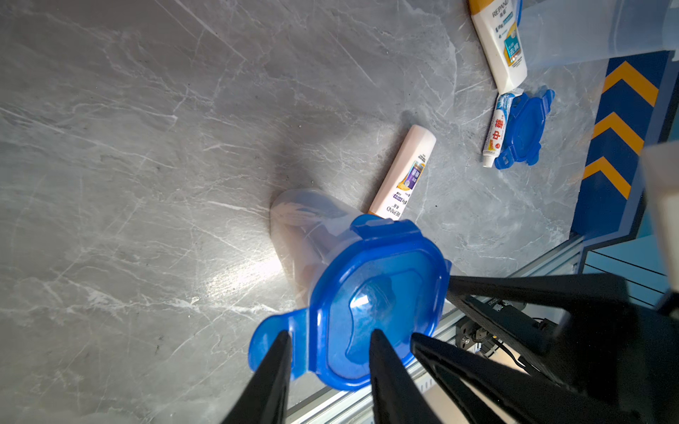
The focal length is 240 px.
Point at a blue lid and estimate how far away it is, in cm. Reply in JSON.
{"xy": [380, 287], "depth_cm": 11.9}
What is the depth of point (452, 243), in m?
0.360
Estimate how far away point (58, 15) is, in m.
0.146
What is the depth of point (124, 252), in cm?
19.2
